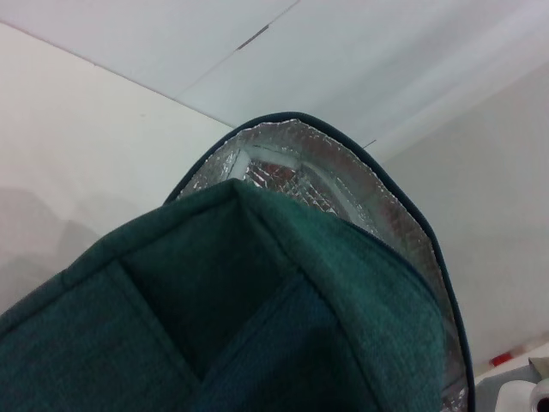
Pixel (94, 95) sits 47.0 cm from the camera.
In camera coordinates, pixel (159, 57) has a depth of 54.0 cm.
The distance from pixel (76, 160) to pixel (173, 81) is 23.9 cm.
The distance from the camera to pixel (473, 221) is 150.8 cm.
The depth of pixel (528, 337) is 150.3 cm.
Pixel (76, 160) has a depth from the camera of 38.5 cm.
The nearer to the camera, of pixel (173, 81) and pixel (504, 366), is pixel (173, 81).
